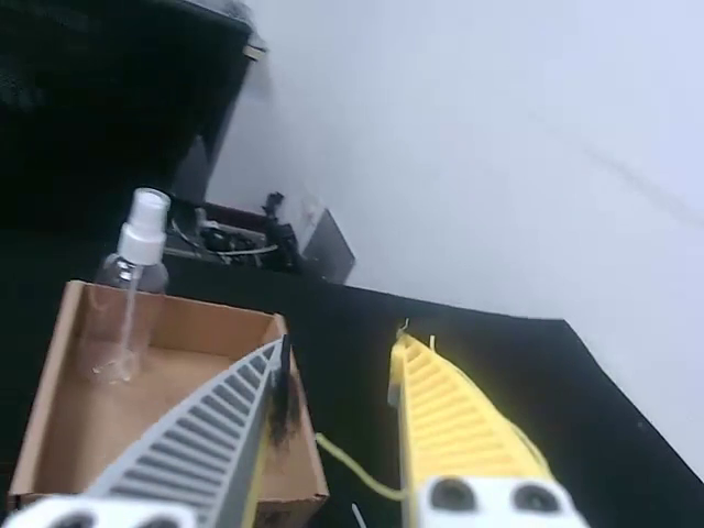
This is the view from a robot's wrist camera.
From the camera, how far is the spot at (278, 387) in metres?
about 0.116 meters

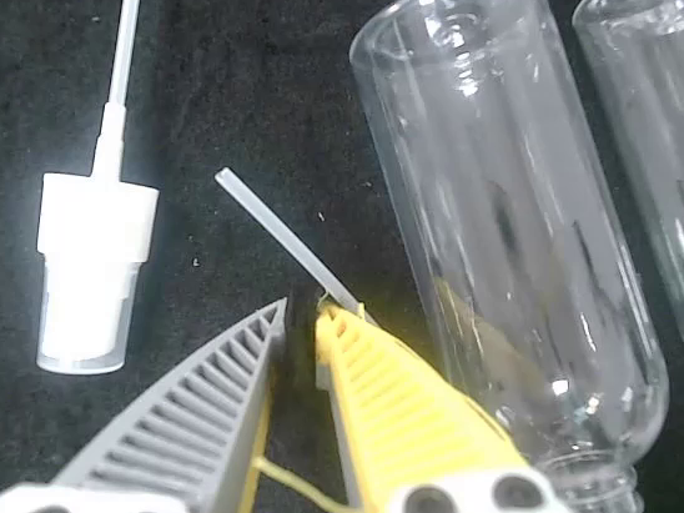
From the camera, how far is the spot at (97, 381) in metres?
about 0.143 meters

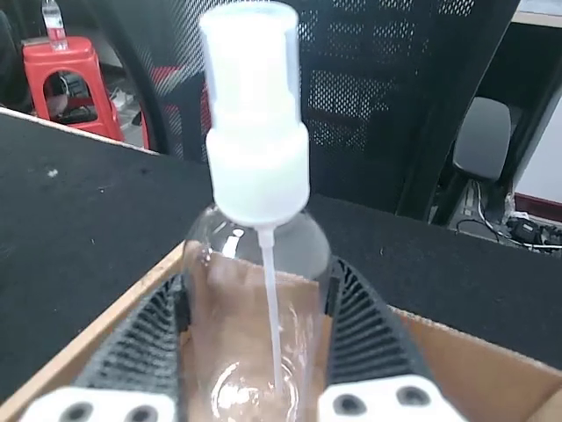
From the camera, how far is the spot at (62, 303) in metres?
about 0.224 meters

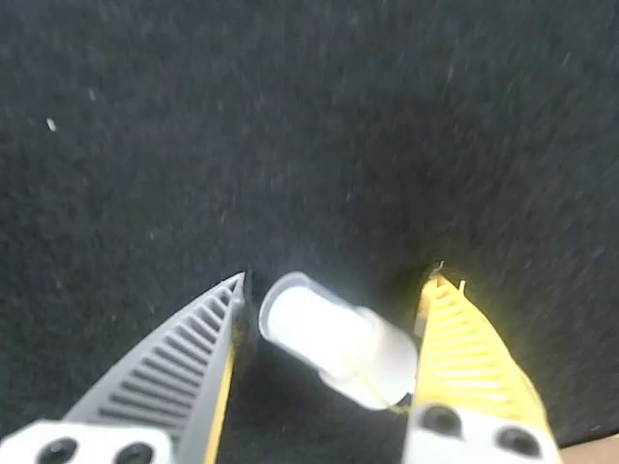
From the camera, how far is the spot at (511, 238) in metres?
about 0.132 meters

